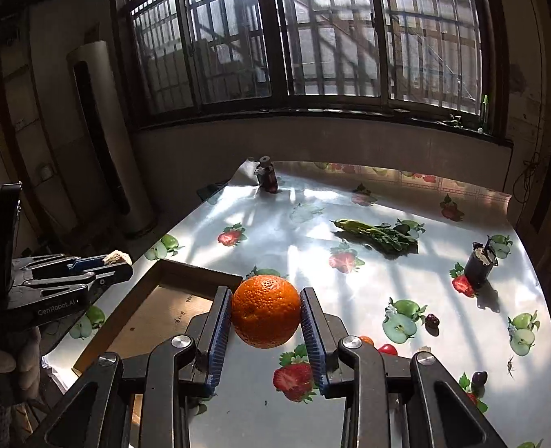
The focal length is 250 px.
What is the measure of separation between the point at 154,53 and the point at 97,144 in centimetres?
85.6

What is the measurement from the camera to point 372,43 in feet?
3.33

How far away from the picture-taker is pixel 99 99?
1.35 m

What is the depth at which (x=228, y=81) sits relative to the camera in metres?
1.50

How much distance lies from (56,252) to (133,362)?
193.7cm

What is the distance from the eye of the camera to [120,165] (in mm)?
1673

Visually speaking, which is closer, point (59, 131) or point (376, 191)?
point (376, 191)

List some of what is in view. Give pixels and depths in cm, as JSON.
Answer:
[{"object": "box", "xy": [190, 271], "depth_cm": 46.5}]

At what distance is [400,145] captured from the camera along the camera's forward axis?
3.715 feet

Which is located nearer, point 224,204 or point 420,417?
point 420,417

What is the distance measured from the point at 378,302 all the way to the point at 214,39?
5.725 ft

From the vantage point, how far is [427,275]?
1.378 feet

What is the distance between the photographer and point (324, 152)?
1.33 metres

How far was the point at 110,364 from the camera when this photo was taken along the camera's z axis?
58 mm

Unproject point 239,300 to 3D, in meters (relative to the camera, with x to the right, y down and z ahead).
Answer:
(-0.017, 0.036, 0.113)

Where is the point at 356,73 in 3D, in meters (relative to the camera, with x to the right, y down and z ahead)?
(0.459, -0.836, 1.162)

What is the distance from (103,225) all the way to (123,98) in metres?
1.11

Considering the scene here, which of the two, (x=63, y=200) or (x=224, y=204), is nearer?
(x=224, y=204)
